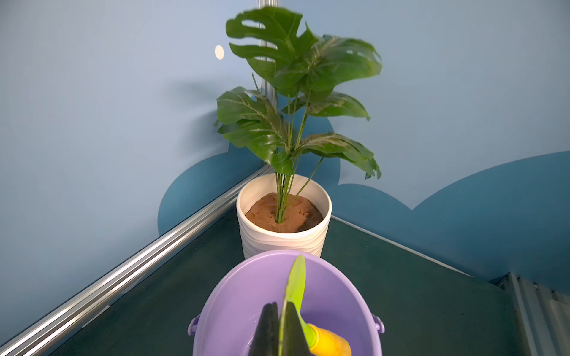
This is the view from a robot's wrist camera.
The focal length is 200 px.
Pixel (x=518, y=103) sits 14.2 in from the camera.
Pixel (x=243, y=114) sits 12.9 in from the camera.
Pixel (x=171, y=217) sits 18.3 in from the camera.
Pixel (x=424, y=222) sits 21.6 in from the camera.
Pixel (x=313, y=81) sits 11.0 in from the camera.
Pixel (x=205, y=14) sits 15.0 in from the camera.
